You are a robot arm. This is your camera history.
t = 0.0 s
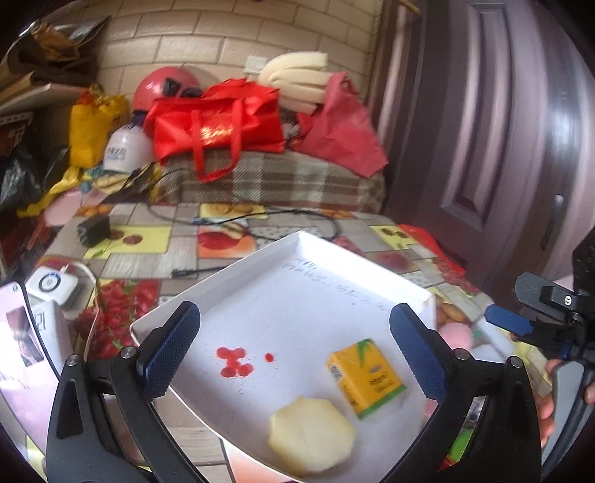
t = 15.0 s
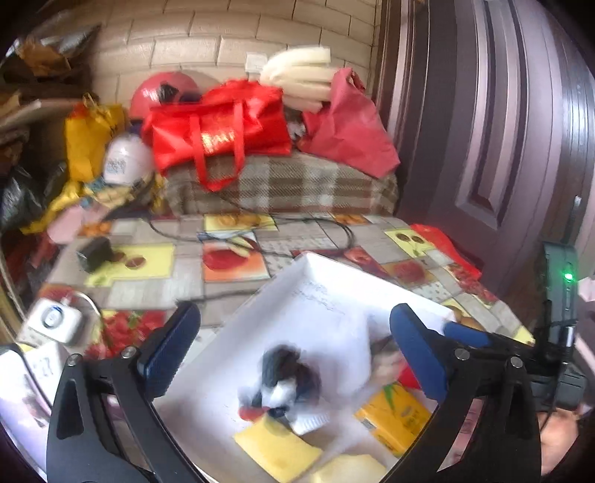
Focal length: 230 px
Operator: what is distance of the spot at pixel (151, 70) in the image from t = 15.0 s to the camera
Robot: Approximately 550 mm
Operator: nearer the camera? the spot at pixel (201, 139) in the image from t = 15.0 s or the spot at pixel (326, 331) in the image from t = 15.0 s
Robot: The spot at pixel (326, 331) in the image from t = 15.0 s
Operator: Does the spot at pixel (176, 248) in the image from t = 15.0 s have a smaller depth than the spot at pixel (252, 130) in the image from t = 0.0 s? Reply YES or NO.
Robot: YES
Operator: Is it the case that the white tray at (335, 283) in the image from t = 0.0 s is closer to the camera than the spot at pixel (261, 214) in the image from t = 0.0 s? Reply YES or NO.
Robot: YES
